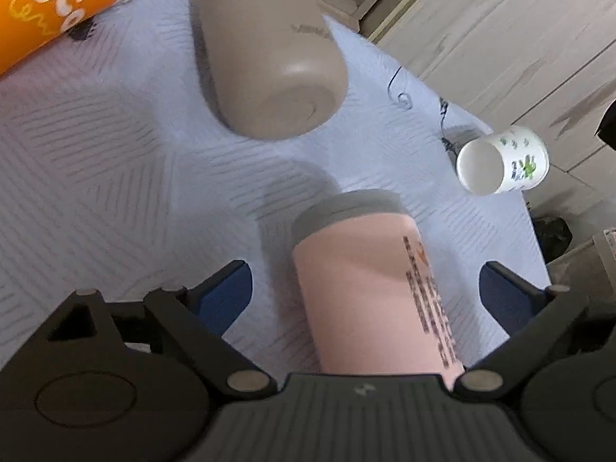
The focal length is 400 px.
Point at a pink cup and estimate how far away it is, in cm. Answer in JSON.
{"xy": [373, 291], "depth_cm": 15.0}
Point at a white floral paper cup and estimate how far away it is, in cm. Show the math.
Position in the image: (504, 162)
Edge pixels: (493, 133), (510, 190)
Span in pixels = √((510 − 493)² + (190 − 133)²) = 59 px
Real span ≈ 5.4 cm
Distance from the camera = focal length × real span ÷ span in pixels = 400 × 5.4 ÷ 59 = 36.6 cm
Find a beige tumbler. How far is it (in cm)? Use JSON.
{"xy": [267, 46], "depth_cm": 18.6}
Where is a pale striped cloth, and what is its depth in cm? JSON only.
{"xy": [64, 174], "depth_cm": 14.5}
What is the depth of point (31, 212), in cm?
12.7
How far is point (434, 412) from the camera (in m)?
0.05
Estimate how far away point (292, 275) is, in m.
0.20
